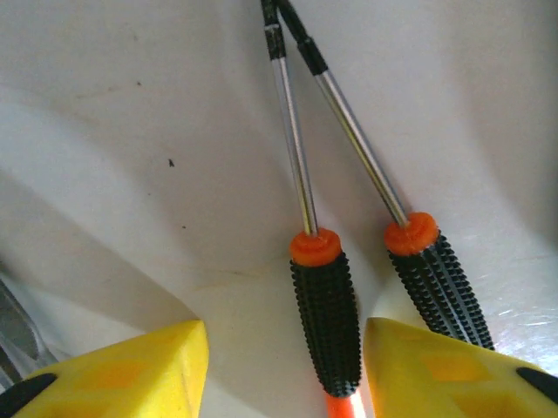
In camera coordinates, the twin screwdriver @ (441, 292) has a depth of 0.075 m.
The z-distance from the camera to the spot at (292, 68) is 0.061 m.
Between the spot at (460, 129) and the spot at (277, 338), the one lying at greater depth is the spot at (277, 338).
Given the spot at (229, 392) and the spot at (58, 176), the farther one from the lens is the spot at (229, 392).
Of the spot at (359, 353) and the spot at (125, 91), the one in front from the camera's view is the spot at (125, 91).
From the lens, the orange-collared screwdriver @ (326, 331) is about 0.077 m away.
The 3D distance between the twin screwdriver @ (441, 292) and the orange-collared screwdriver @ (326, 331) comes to 0.027 m.
